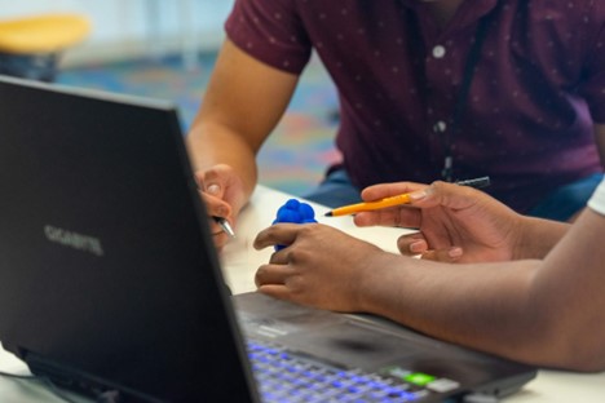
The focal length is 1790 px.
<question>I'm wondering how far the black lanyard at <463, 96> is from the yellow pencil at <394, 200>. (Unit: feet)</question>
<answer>~1.1 ft</answer>
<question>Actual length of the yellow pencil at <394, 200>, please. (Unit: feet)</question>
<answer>~0.5 ft</answer>
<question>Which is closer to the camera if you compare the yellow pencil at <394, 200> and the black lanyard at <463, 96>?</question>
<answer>the yellow pencil</answer>
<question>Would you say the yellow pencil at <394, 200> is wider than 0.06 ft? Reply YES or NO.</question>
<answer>NO</answer>
